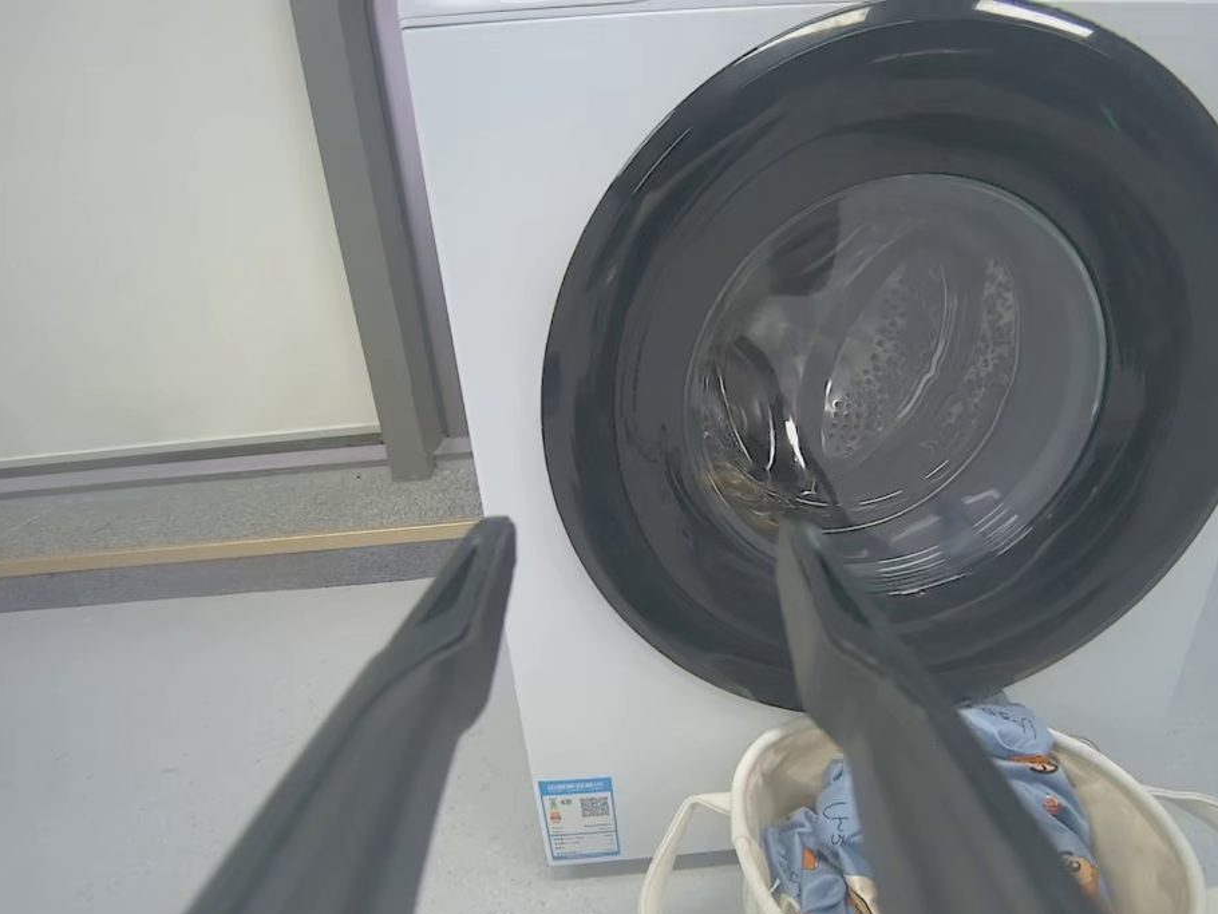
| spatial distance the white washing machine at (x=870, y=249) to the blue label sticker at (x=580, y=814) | 52 centimeters. |
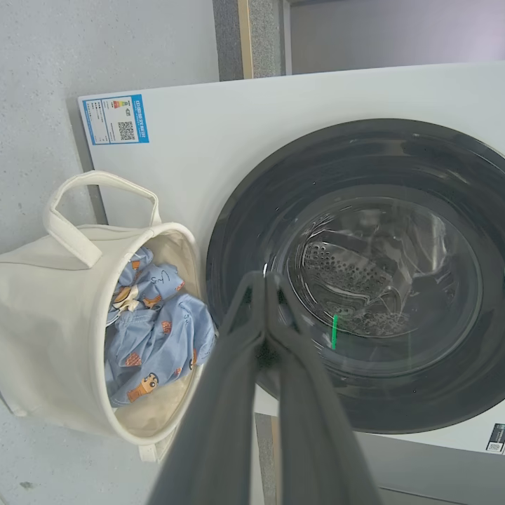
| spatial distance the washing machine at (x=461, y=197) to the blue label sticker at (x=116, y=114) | 48 centimeters. |
